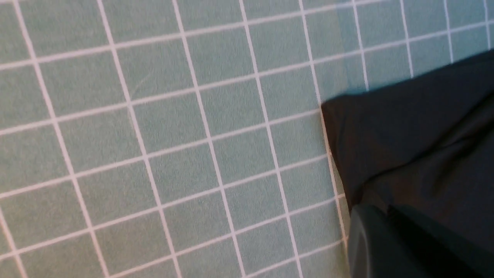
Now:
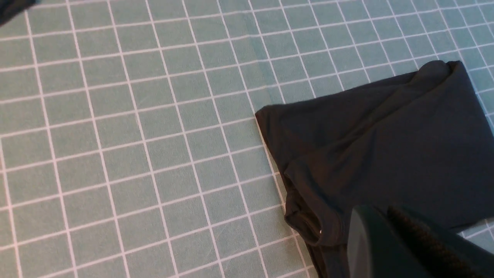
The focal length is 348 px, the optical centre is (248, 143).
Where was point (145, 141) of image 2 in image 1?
[147, 157]
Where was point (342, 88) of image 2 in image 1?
[450, 57]
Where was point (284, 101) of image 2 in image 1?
[366, 81]
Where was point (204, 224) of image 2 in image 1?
[236, 276]
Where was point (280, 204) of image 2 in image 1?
[340, 240]
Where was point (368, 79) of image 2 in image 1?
[488, 43]
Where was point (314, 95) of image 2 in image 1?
[411, 71]
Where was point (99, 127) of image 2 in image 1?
[67, 135]
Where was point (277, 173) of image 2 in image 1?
[341, 195]
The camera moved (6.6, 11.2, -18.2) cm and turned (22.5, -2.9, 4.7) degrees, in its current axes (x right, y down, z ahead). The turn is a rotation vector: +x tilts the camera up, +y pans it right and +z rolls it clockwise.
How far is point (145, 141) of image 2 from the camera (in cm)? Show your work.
Same point in image 1: (147, 157)
Lens distortion: small
Corrected for the turn = (147, 157) rotated by (-22.5, 2.9, -4.7) degrees = (164, 311)
Parallax in y = 311 - 141 = 170 px
Pixels from centre = 311 - 143 = 168 px
Depth = (focal length * move down - pixels from centre * move ahead) / parallax = (348 * 11.2 - 168 * (-18.2)) / 170 = (3897.6 - (-3057.6)) / 170 = 6955.2 / 170 = 40.9 cm
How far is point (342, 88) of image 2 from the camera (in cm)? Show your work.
Same point in image 1: (450, 57)
Lens distortion: small
Corrected for the turn = (450, 57) rotated by (-22.5, 2.9, -4.7) degrees = (466, 178)
Parallax in x = 466 - 342 = 124 px
Pixels from centre = 466 - 248 = 218 px
Depth = (focal length * move right - pixels from centre * move ahead) / parallax = (348 * 6.6 - 218 * (-18.2)) / 124 = (2296.8 - (-3967.6)) / 124 = 6264.4 / 124 = 50.5 cm
